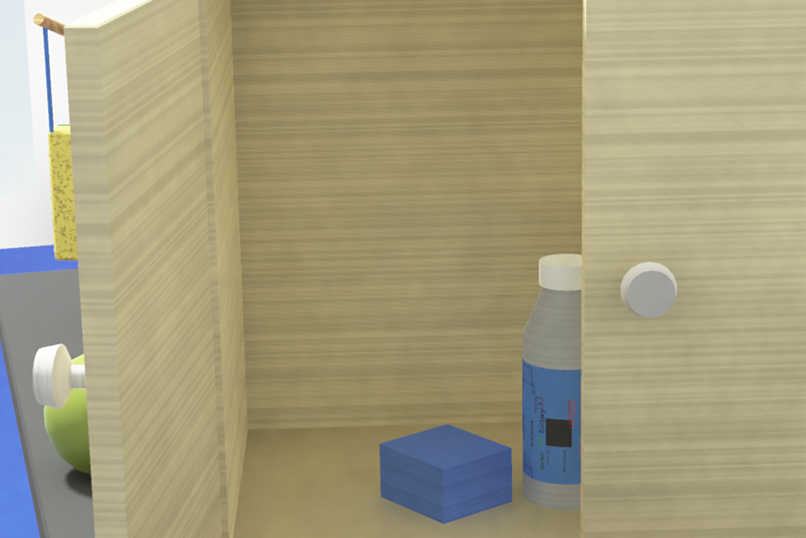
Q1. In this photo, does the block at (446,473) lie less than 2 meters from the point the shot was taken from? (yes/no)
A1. Yes

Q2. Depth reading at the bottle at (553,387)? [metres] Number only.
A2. 1.065

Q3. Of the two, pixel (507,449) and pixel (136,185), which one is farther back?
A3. pixel (507,449)

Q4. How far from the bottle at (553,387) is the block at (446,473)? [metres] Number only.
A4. 0.075

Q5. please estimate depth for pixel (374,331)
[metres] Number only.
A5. 1.209

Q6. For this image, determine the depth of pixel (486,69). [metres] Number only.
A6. 1.171

